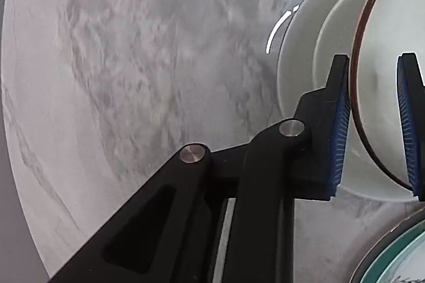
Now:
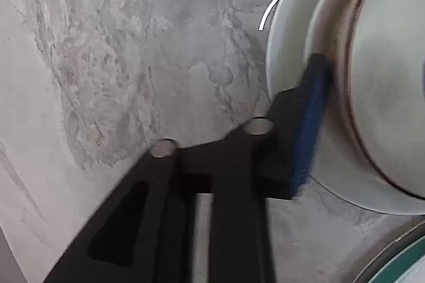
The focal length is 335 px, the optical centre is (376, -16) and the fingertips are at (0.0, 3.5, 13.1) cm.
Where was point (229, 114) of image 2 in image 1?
[247, 126]
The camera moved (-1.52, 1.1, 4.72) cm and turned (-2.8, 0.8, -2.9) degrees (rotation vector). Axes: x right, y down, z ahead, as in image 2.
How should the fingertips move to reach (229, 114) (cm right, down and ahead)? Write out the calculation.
Same point in image 1: (247, 126)
Lens distortion: too large to triangulate
Depth by eye ≈ 19.4 cm
Right of the camera ≈ -9.8 cm
Down from the camera ≈ 8.6 cm
From the fingertips = (right, down, depth) - fingertips = (-9.8, 8.6, 19.4) - (0.0, 3.5, 13.1) = (-9.8, 5.1, 6.3) cm
Between the fingers? no
